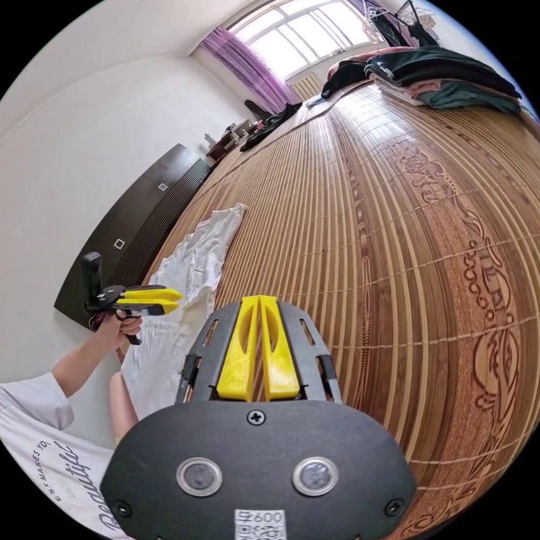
Relative to the point at (236, 281), the point at (134, 216) is further back by 0.924 metres.
In this image, the depth of the point at (377, 180) is roughly 0.189 metres.
Of the point at (176, 269) and the point at (364, 399), the more distant from the viewpoint is the point at (176, 269).
In camera coordinates, the point at (348, 384) has a depth of 0.117 metres.
The distance between the camera and the point at (318, 140) comes out to 0.410 metres.
Going straight from the point at (377, 180) to the point at (364, 399) covers 0.233 metres.
